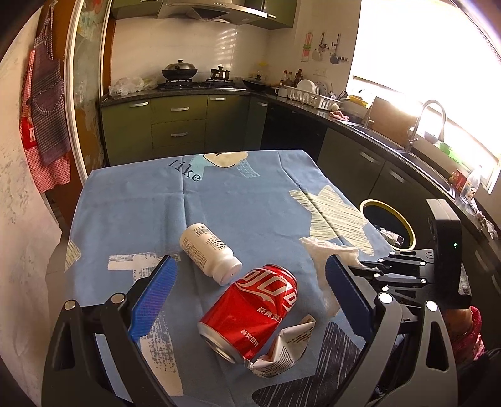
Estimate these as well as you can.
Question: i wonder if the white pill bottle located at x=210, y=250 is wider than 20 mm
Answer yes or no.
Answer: Yes.

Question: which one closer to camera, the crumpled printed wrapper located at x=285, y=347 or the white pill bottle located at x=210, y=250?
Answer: The crumpled printed wrapper.

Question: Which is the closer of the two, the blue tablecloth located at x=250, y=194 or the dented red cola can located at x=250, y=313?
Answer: The dented red cola can.

